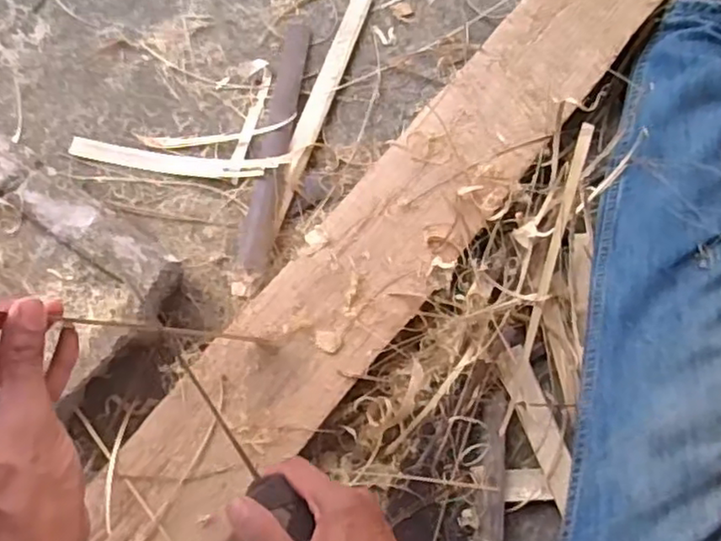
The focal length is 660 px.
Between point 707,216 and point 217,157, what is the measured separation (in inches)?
19.68

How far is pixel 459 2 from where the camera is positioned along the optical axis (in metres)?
0.777

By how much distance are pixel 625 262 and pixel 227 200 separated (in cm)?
41.1

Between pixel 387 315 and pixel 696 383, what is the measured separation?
0.266 meters

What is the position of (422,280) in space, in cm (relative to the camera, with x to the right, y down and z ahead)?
(6.1, 0.9, 63.8)

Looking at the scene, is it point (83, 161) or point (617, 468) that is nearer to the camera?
point (617, 468)

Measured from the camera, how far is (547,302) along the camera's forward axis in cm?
64.2

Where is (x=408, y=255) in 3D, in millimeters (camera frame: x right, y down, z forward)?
(48, -15, 640)

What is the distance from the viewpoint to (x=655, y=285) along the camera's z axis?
564 millimetres

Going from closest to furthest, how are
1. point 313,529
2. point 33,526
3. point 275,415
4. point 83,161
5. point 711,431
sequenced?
point 33,526 → point 313,529 → point 711,431 → point 275,415 → point 83,161

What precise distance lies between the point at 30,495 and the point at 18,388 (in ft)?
0.177

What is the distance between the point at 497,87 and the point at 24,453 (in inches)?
21.87

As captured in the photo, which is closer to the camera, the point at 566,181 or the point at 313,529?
the point at 313,529

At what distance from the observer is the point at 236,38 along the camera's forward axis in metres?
0.782

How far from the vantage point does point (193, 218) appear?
2.357 feet

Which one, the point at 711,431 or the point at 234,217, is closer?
the point at 711,431

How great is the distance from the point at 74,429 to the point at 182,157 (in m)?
0.304

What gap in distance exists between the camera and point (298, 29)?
77.7 centimetres

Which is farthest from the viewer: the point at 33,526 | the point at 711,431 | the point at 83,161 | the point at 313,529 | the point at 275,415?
the point at 83,161

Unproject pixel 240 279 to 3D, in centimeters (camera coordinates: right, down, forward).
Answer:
(-11.7, 0.8, 65.4)

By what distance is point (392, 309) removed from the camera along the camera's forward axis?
24.34 inches

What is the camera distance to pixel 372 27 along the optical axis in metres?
0.779

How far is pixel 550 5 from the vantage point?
712mm
